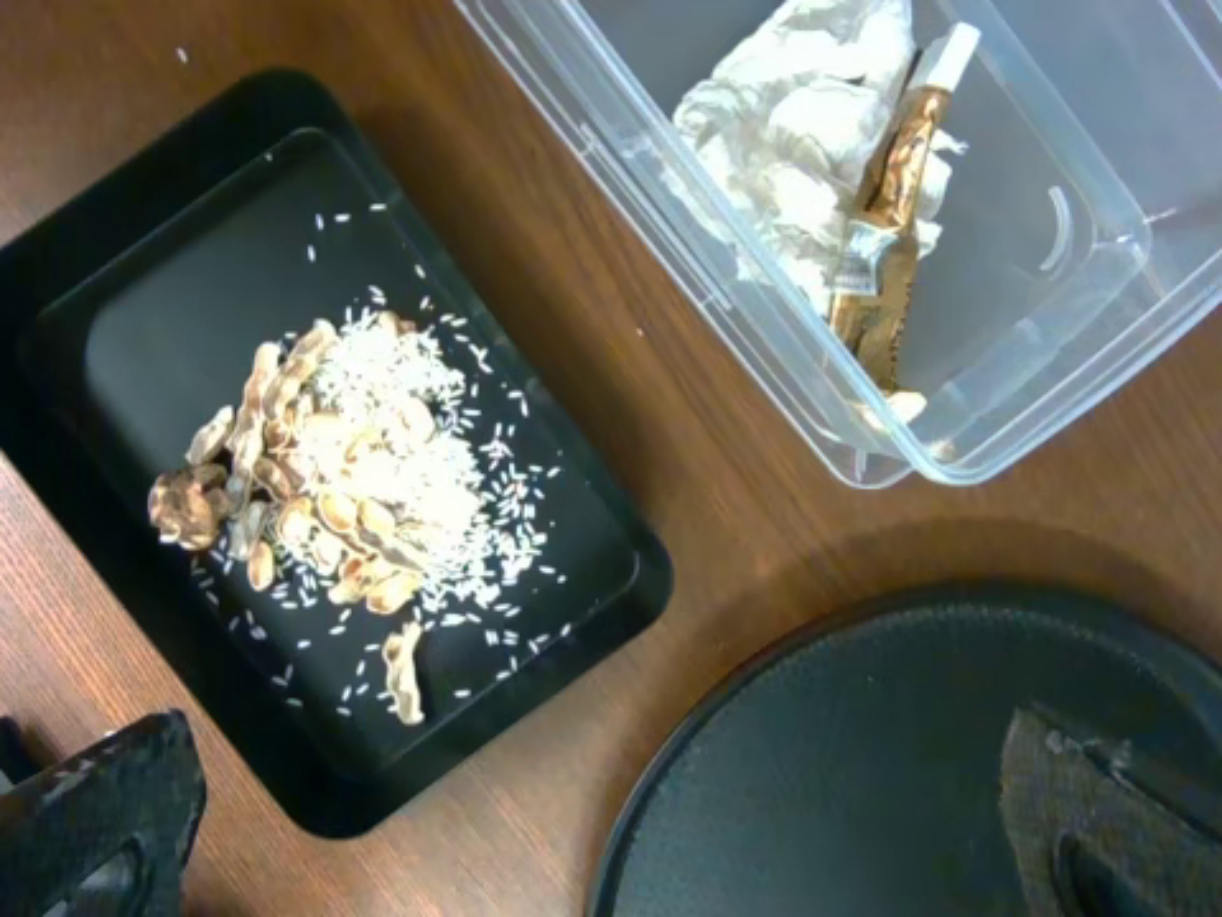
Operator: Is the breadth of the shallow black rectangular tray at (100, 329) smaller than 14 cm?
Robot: no
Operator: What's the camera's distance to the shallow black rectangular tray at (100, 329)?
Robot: Roughly 35.8 cm from the viewpoint.
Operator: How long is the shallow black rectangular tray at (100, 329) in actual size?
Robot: 28.2 cm end to end.
